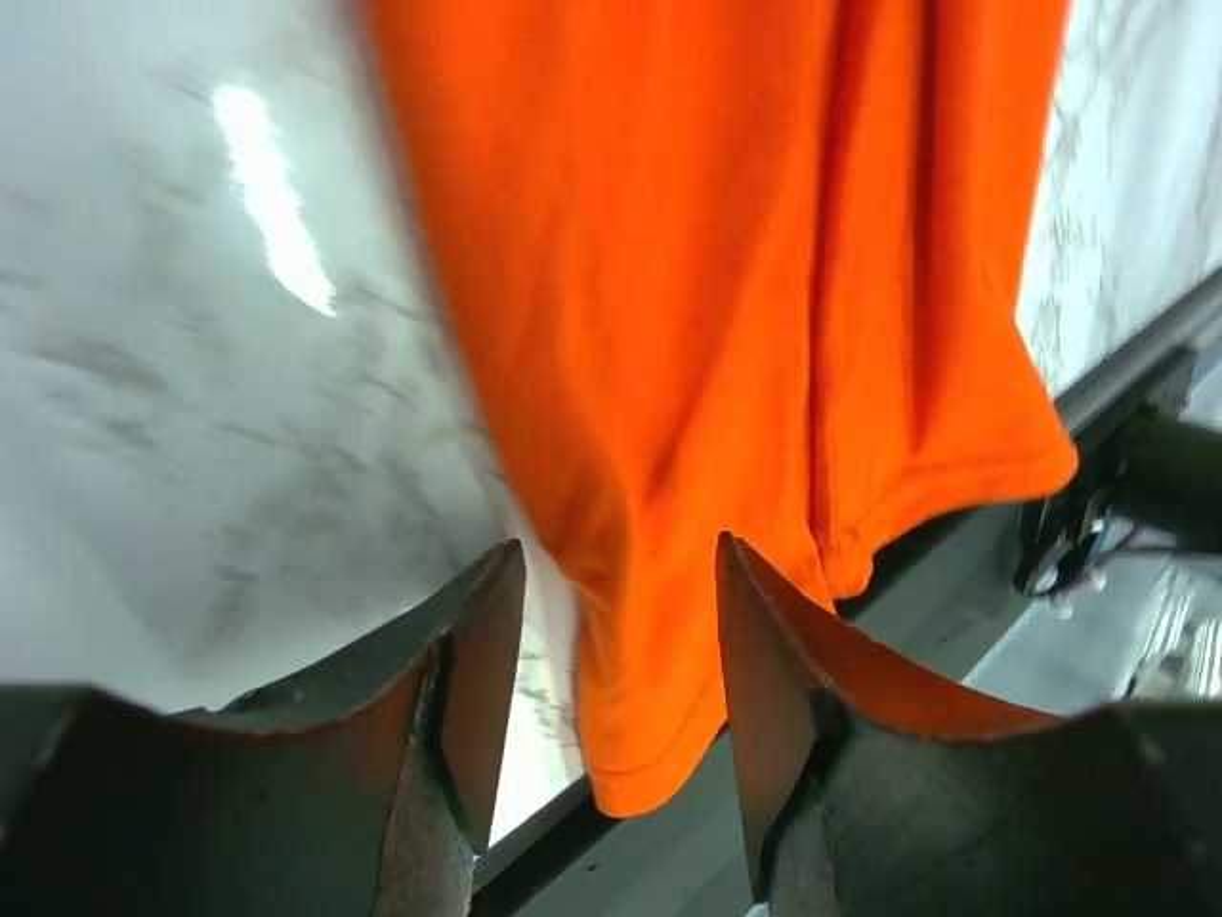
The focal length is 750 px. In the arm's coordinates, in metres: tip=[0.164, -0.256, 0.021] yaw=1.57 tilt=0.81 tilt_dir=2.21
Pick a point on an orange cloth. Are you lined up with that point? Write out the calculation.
Orange cloth: pixel (728, 224)
Where the gripper would land if lowered vertically: (595, 544)
Offset right in the picture: about 0.039 m
Offset up in the picture: about 0.060 m
Picture right, in the arm's axes = (cos(yaw), sin(yaw)) = (cos(1.57), sin(1.57)) = (0.001, 1.000)
Picture up, in the arm's axes = (-sin(yaw), cos(yaw)) = (-1.000, 0.001)
Move = offset right * picture right + offset up * picture up = 0.039 * (0.001, 1.000) + 0.060 * (-1.000, 0.001) = (-0.060, 0.039) m
Target = tip + move = (0.164, -0.256) + (-0.060, 0.039) = (0.104, -0.217) m
Length of the move = sqrt((-0.060)^2 + 0.039^2) = 0.072 m
Lined up (within 0.02 m)? 0.072 >= 0.02, so no
